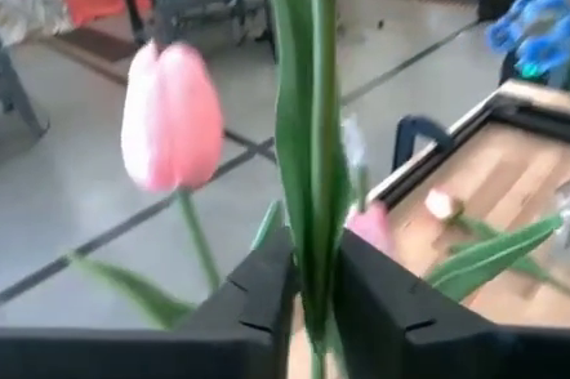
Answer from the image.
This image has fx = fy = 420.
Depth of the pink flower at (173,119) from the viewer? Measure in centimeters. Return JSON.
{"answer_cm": 12.3}
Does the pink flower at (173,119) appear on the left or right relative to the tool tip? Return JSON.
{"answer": "left"}
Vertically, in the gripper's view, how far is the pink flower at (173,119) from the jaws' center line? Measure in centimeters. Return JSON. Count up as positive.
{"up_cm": 2.9}
